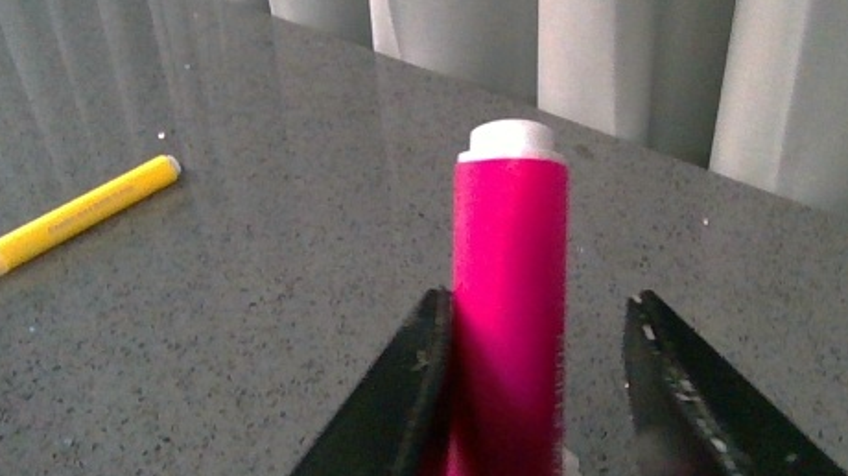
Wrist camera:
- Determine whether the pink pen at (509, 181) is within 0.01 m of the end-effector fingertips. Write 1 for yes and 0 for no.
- 0
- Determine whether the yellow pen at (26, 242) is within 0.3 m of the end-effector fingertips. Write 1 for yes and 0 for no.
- 0
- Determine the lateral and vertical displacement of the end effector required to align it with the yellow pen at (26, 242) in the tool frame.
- 0.232 m left; 0.160 m down
